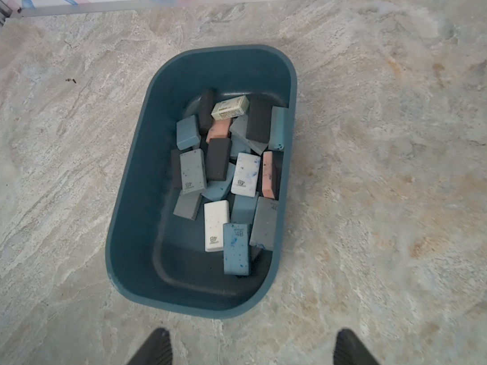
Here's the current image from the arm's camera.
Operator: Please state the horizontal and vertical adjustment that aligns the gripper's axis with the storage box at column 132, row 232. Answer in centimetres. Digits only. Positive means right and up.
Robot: (-12.4, -9.6)
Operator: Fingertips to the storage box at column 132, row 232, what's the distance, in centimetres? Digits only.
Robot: 24.2
